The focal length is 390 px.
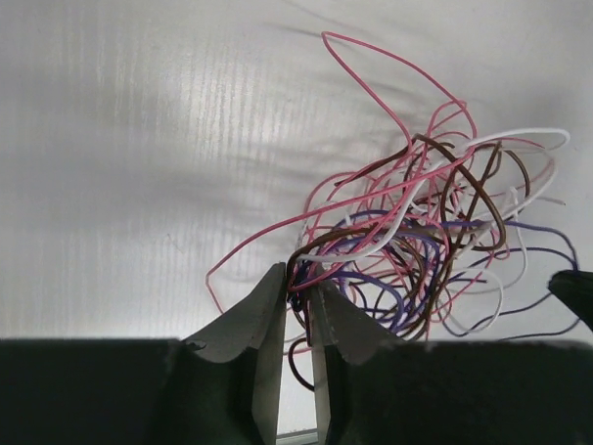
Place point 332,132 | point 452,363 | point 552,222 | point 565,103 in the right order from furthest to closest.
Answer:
point 552,222 > point 565,103 > point 332,132 > point 452,363

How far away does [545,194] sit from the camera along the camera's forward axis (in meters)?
0.280

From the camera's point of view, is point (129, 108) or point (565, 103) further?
point (565, 103)

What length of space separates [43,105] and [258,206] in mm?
99

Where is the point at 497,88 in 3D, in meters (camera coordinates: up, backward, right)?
(0.081, -0.230, 0.121)

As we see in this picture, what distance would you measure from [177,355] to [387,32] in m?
0.198

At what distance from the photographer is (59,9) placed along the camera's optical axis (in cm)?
13.9

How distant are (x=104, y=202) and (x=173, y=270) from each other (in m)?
0.046

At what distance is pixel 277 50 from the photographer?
17.4 centimetres

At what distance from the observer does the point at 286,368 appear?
238mm

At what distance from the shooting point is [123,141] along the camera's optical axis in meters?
0.161

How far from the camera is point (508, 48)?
0.224 meters

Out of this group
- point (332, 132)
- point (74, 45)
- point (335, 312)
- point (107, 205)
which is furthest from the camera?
point (332, 132)

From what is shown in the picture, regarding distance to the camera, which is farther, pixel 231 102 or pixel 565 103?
pixel 565 103

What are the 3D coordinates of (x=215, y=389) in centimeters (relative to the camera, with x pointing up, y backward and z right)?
(-2.0, -4.5, -1.0)

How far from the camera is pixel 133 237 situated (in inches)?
6.92

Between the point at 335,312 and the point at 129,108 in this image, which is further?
the point at 129,108

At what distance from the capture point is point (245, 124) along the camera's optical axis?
0.179 meters

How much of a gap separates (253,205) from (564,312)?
323 mm

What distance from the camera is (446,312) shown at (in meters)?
0.281

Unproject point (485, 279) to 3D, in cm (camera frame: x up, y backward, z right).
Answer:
(-4.3, -28.6, 14.2)

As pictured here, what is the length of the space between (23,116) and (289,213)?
0.398 ft

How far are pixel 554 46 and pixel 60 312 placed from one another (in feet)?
1.041
